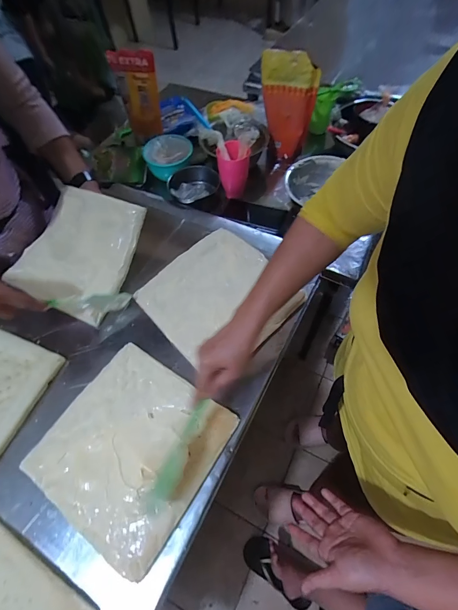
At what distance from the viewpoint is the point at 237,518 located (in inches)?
42.53

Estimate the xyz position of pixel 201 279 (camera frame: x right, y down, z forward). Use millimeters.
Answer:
(-54, -51, 618)

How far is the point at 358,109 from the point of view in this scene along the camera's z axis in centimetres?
90.2

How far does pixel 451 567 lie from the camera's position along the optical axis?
312 mm

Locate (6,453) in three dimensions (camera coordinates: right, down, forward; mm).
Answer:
(-360, 239, 499)

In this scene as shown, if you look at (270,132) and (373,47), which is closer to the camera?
(270,132)

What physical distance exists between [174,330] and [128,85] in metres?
0.640

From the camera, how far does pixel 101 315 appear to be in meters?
0.607

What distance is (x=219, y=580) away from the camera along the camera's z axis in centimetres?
101.0

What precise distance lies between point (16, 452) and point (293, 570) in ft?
2.811

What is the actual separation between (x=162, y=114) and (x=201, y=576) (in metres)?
1.526

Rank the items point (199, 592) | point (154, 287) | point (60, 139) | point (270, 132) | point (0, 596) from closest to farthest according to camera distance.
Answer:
point (0, 596) < point (154, 287) < point (60, 139) < point (270, 132) < point (199, 592)

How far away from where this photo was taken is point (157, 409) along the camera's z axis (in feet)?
1.670

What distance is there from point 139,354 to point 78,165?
1.593 ft

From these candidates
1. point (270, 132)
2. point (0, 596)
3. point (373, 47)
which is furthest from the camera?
point (373, 47)

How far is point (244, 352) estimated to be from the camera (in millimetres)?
417

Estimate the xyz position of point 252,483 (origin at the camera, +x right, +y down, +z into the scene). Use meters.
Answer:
(0.087, 0.649, 1.123)

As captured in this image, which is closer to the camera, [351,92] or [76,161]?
[76,161]

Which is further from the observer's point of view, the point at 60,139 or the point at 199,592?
the point at 199,592

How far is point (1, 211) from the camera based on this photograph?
0.632 m

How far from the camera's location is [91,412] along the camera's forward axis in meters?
0.513

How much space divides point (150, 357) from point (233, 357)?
0.210m

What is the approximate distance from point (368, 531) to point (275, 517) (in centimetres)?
81.1
